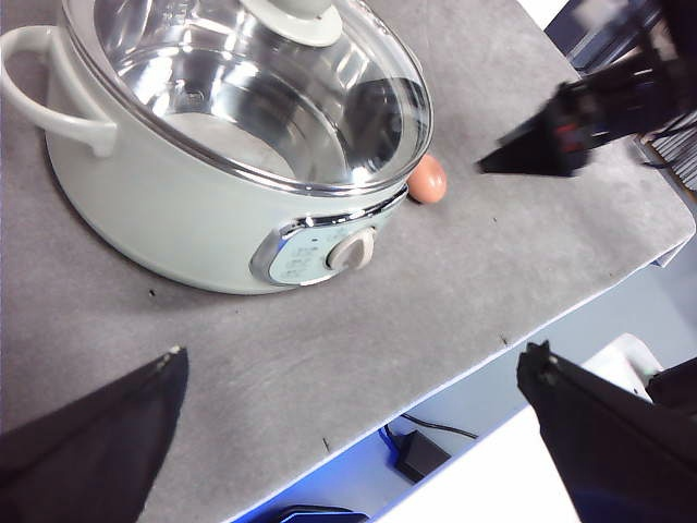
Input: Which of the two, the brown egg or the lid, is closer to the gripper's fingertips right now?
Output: the lid
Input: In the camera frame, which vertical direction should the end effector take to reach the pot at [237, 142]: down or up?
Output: up
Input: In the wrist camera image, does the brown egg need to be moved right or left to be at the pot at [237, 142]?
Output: left
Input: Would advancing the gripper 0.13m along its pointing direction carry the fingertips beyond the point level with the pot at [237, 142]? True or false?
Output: false
